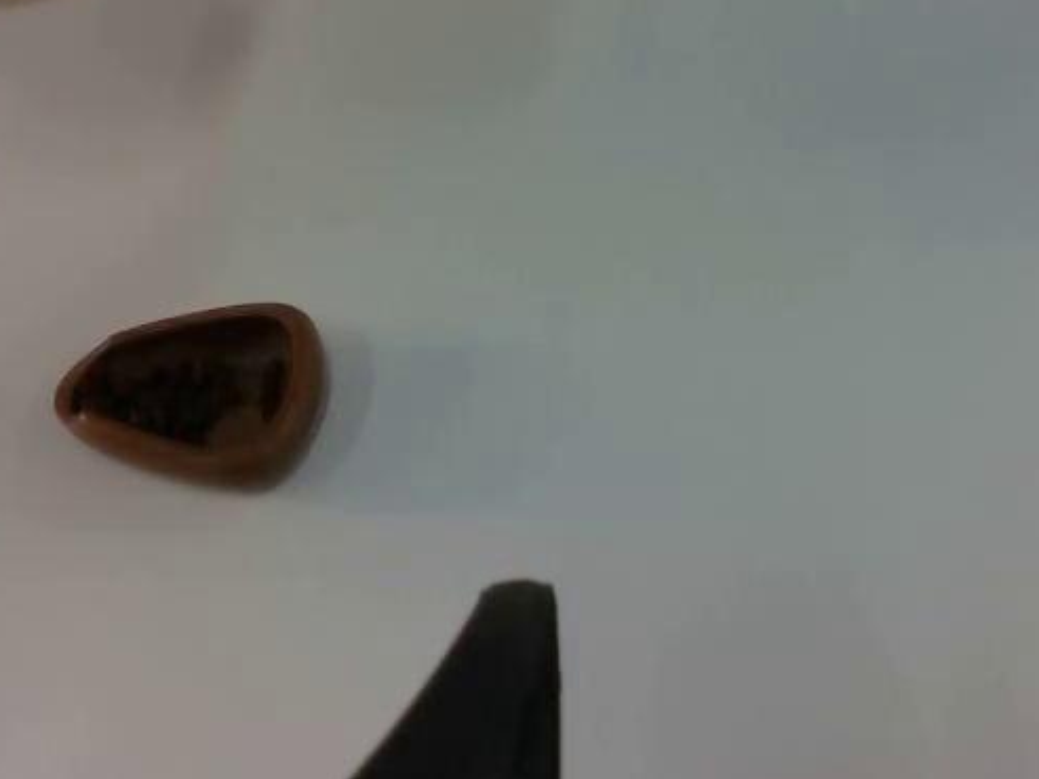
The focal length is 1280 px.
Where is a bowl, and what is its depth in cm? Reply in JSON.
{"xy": [207, 398], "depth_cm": 48.0}
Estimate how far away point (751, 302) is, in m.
0.51
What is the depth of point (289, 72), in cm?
60.7
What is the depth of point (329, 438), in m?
0.47
